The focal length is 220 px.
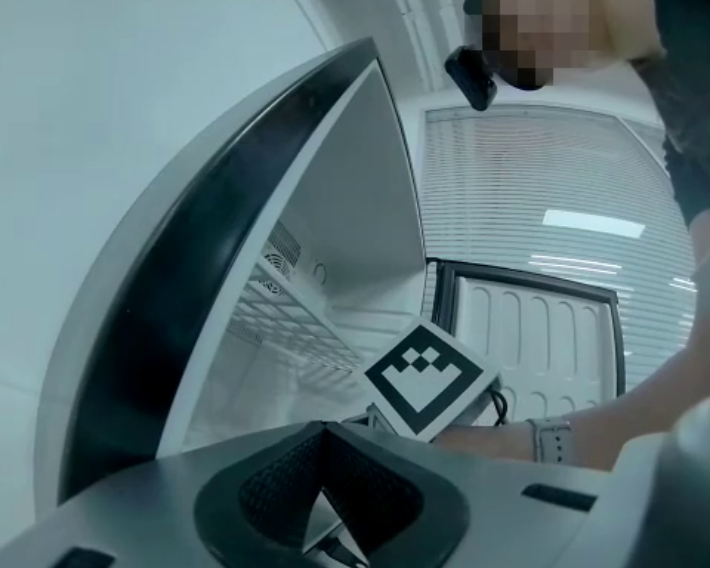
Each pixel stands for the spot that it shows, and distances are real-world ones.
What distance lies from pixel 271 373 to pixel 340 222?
289mm

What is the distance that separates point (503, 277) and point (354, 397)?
0.37 meters

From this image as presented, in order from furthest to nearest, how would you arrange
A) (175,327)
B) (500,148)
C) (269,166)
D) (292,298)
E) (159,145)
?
(500,148)
(159,145)
(292,298)
(269,166)
(175,327)

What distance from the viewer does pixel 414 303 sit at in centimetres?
43.6

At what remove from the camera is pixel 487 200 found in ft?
2.21

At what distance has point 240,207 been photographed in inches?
2.32

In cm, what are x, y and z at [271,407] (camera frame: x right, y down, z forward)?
(-14.5, 21.9, 34.0)

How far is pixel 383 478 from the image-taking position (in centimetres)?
6.0

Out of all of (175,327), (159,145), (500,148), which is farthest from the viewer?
(500,148)

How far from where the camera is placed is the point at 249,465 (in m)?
0.05

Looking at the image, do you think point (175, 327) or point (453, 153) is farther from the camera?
point (453, 153)

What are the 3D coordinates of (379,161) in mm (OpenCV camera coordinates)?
(34, -160, 281)

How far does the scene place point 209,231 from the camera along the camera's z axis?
5.0 cm

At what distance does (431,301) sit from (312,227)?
0.867 ft

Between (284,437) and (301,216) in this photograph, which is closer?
(284,437)

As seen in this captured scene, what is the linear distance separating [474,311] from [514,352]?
104mm

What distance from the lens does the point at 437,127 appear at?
100.9 centimetres

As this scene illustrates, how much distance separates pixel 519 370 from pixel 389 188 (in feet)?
1.21

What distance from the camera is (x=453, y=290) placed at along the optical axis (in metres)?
0.42

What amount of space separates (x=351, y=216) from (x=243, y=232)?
0.32 metres

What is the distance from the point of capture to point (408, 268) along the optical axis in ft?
1.52

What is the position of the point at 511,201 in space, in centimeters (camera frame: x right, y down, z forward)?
(49.5, -26.7, 64.4)
